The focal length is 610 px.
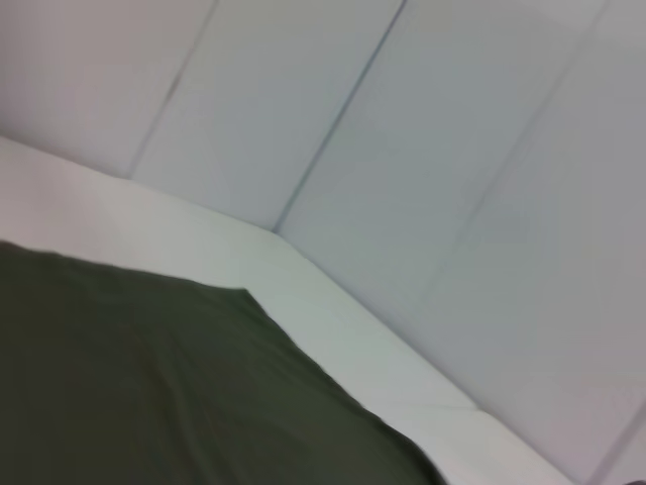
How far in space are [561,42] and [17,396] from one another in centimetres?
101.0

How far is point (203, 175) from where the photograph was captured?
117.5cm

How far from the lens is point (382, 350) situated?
3.233 feet

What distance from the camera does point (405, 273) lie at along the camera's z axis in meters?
1.169

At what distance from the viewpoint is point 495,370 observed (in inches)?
40.33

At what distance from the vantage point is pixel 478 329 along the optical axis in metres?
1.056

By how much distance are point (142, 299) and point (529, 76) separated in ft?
2.608

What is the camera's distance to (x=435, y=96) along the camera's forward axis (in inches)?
47.23

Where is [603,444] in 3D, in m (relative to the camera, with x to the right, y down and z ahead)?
(0.416, 0.287, 0.902)

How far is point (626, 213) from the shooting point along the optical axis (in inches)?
37.37

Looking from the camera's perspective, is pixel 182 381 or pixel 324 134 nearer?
pixel 182 381

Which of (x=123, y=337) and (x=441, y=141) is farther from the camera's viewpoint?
(x=441, y=141)

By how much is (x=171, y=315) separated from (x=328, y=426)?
7.87 inches

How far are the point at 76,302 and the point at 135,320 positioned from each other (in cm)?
5.8

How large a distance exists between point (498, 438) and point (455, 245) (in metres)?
0.354

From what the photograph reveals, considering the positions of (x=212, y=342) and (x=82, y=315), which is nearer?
(x=82, y=315)

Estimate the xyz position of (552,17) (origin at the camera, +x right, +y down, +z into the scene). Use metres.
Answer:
(0.412, -0.400, 1.085)

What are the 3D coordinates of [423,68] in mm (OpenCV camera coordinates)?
(212, -354, 1226)

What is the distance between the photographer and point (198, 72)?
1.064m

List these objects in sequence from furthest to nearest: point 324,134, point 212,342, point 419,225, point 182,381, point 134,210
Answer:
point 324,134, point 419,225, point 134,210, point 212,342, point 182,381

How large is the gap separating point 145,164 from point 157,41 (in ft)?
0.690

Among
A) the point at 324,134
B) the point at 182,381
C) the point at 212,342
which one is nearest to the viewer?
the point at 182,381

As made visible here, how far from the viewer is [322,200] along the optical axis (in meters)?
1.320
